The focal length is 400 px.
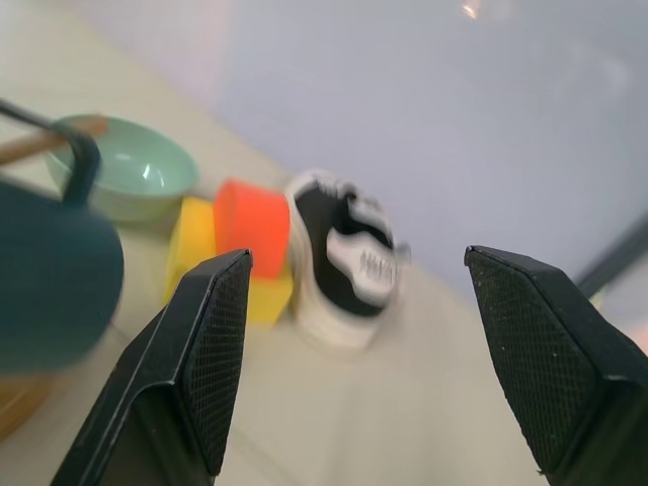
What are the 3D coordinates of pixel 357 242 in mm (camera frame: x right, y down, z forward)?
(33, 0, 342)

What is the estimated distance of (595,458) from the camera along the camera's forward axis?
0.061m

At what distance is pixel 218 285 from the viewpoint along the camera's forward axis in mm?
74

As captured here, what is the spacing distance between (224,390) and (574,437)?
0.059 m

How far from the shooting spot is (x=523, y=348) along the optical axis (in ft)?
0.245

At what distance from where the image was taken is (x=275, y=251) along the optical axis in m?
0.322

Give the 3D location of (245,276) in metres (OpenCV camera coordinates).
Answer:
(-0.017, 0.008, 0.094)

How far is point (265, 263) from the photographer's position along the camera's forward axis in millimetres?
320

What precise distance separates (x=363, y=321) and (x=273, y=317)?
0.080 meters

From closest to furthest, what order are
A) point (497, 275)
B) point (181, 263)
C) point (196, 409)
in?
point (196, 409) → point (497, 275) → point (181, 263)

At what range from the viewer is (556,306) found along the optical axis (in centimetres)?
6.8

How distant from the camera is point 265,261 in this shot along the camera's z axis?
1.050 feet

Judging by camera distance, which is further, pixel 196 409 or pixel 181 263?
pixel 181 263

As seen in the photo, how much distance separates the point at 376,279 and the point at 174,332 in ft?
0.934

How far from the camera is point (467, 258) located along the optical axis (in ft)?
0.343

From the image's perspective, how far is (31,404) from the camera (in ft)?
0.689

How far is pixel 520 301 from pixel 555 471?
29mm

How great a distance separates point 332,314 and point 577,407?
297mm

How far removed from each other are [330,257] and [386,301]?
0.062 metres

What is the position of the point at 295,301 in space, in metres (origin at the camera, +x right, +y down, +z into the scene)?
(-0.022, 0.055, 0.372)

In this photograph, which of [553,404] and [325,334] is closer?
[553,404]

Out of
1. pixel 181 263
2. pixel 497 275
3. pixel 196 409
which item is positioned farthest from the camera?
pixel 181 263
